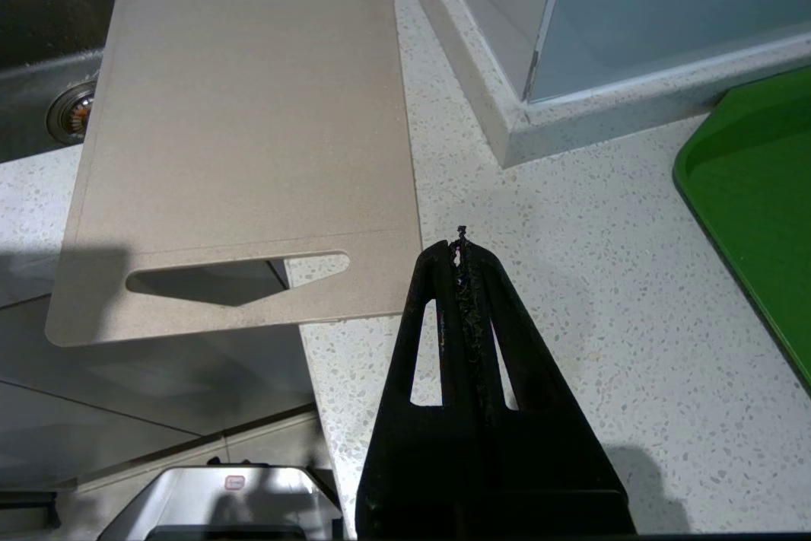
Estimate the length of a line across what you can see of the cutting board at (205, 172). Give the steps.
Physical size ≈ 25.8 cm
Endpoints: (78, 172), (411, 172)
Size in the image = 411 − 78 = 333 px
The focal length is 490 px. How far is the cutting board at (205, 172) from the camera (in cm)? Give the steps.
Depth = focal length × physical size / size in the image = 490 × 25.8 / 333 = 38.0 cm
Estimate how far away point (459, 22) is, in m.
0.38
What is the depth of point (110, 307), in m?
0.33
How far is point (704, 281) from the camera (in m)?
0.34
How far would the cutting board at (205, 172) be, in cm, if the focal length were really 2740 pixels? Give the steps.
Depth = focal length × physical size / size in the image = 2740 × 25.8 / 333 = 212.3 cm
